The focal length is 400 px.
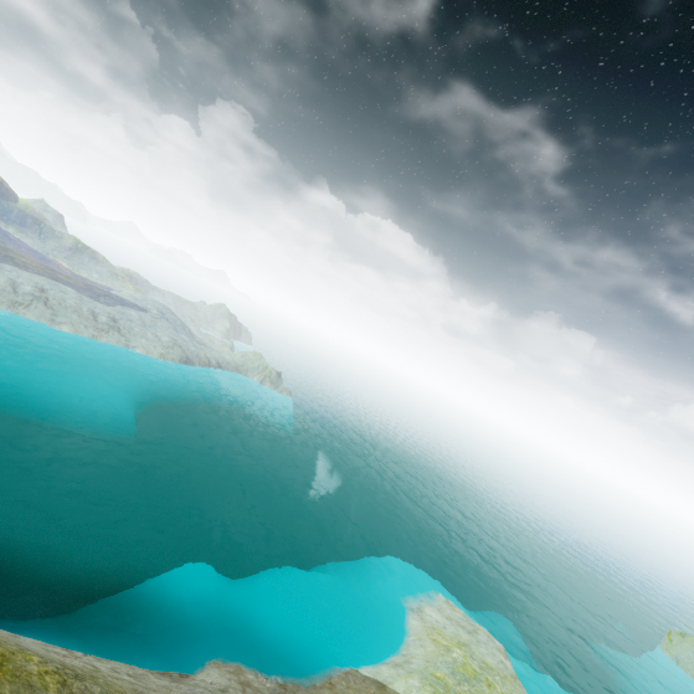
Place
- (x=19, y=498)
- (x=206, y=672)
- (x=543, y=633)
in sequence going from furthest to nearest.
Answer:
(x=543, y=633) → (x=19, y=498) → (x=206, y=672)

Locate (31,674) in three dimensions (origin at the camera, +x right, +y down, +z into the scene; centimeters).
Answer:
(-452, 467, 578)

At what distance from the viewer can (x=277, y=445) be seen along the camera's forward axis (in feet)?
190

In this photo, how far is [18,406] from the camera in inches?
1186

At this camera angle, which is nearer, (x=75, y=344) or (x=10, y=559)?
(x=10, y=559)

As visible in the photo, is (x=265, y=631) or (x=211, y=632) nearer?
(x=211, y=632)

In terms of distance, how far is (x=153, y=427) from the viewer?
45068mm

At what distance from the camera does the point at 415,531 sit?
63.2 meters

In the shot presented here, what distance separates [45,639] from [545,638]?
5966 cm

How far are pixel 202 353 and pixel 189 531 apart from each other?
25.8 meters

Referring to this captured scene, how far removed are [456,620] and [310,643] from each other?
10663 millimetres

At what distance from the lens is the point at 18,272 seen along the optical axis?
40655 millimetres

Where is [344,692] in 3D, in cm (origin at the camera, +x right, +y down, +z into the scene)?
(-12, 1308, 1575)

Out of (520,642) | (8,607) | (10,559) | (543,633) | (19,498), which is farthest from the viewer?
(543,633)

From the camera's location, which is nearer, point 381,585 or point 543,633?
point 381,585

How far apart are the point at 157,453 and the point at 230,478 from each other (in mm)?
9435

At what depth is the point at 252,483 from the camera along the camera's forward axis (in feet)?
167

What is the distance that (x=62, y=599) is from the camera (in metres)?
25.3

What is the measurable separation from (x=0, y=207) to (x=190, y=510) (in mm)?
56134

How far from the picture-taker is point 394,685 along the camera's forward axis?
16752mm

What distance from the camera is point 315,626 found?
65.5 ft

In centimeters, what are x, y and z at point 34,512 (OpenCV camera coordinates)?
(-2317, 1215, 2935)

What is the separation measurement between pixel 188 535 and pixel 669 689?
43.0 meters
